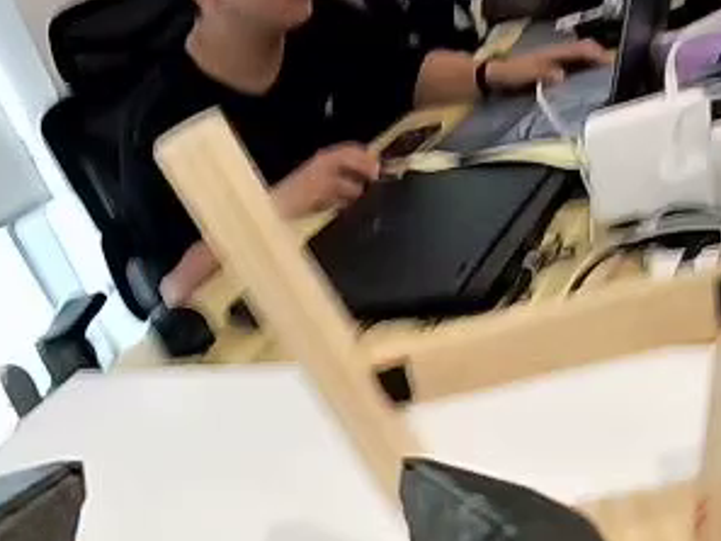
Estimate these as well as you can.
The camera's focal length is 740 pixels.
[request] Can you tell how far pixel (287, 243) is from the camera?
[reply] approximately 25.1 centimeters
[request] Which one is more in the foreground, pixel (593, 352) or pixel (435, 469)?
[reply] pixel (435, 469)
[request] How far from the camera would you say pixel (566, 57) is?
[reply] approximately 126.9 centimeters
